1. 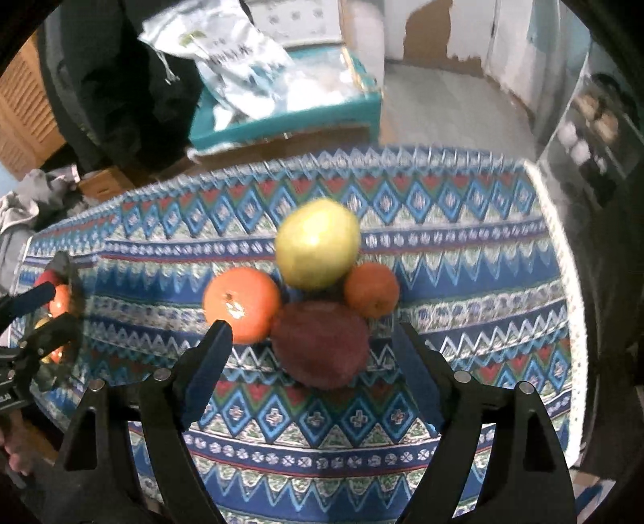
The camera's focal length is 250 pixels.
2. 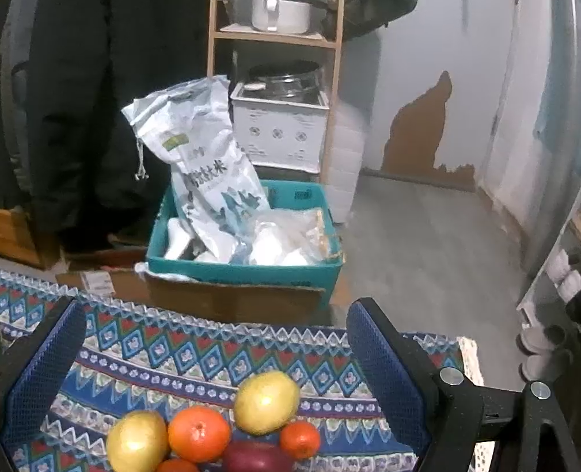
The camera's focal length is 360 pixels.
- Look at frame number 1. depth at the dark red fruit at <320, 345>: 15.2 cm
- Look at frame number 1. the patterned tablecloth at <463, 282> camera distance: 20.9 cm
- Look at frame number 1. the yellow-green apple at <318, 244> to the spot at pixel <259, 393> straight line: 14.3 cm
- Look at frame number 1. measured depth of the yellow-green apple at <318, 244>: 18.6 cm
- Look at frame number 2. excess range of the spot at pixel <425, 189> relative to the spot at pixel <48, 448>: 145.0 cm
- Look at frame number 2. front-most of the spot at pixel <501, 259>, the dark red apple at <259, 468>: the dark red apple at <259, 468>
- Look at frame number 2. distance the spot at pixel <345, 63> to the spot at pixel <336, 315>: 75.3 cm
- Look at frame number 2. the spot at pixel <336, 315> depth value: 100.7 cm
